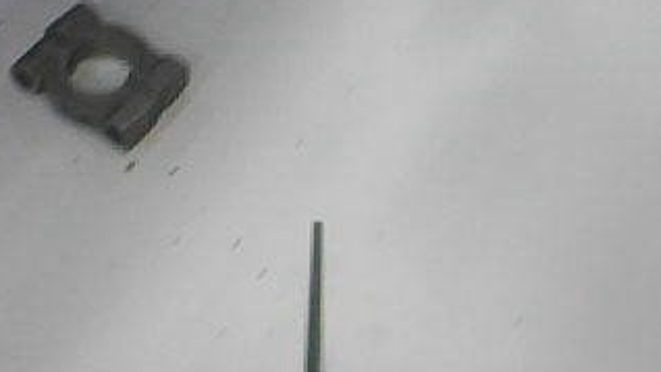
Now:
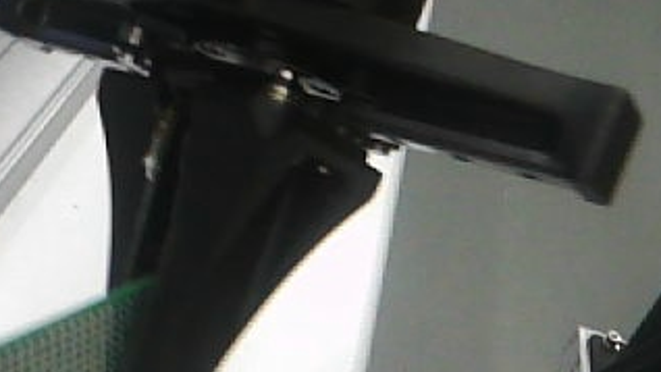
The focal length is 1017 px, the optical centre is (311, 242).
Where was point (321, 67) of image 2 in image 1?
out of view
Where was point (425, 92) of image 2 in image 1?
moved
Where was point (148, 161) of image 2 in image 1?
moved
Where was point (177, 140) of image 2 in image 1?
out of view
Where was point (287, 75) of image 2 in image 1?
out of view
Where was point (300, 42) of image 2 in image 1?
out of view
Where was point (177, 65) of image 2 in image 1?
out of view
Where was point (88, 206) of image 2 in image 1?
out of view
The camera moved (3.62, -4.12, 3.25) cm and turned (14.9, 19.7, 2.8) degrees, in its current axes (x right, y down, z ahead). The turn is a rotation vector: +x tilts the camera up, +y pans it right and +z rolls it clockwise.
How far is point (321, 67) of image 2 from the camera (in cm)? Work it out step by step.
Same point in image 1: out of view, so can't triangulate
Depth ≈ 20.4 cm
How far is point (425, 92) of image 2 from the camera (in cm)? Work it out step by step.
Same point in image 1: it moved, so can't triangulate
Depth ≈ 20.2 cm
